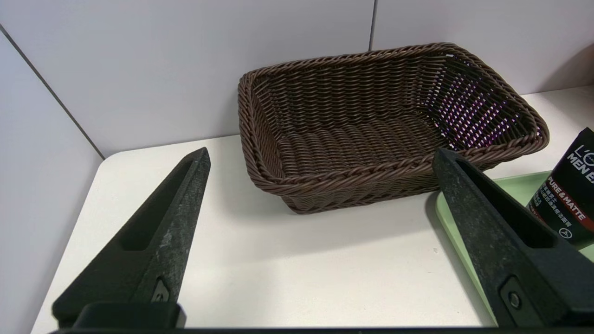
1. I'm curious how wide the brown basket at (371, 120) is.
19.1 cm.
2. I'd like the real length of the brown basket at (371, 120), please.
29.9 cm.
